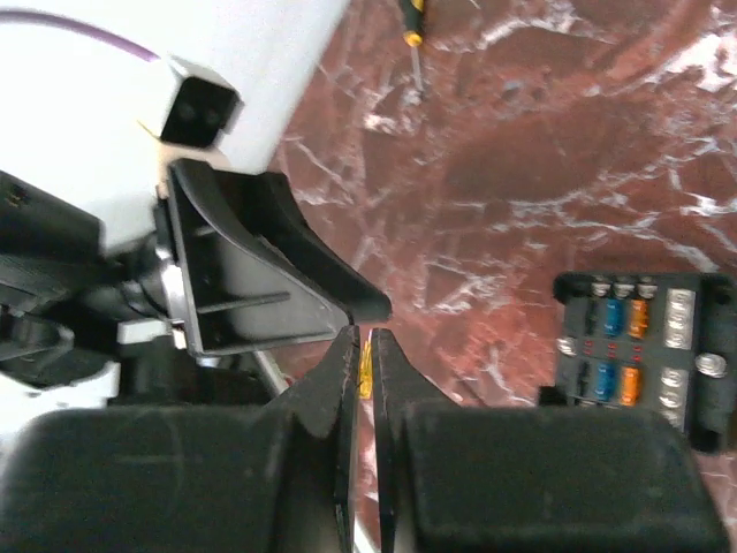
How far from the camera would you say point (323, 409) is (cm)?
8.0 centimetres
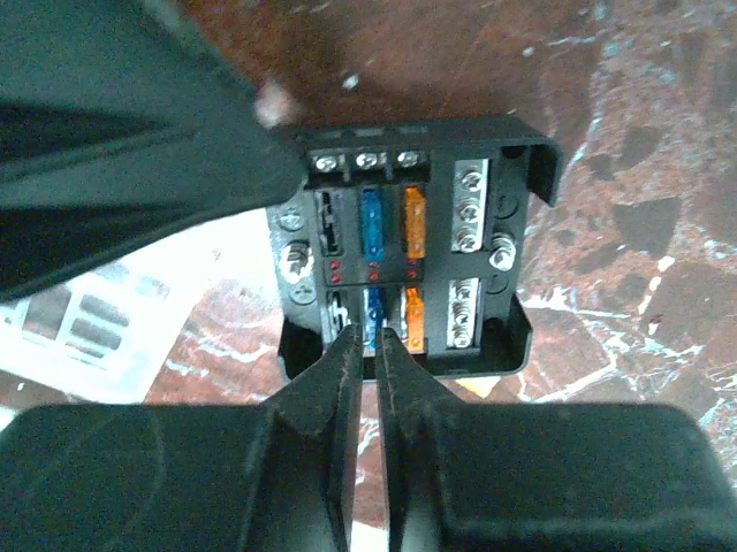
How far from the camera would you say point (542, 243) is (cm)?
17.0 centimetres
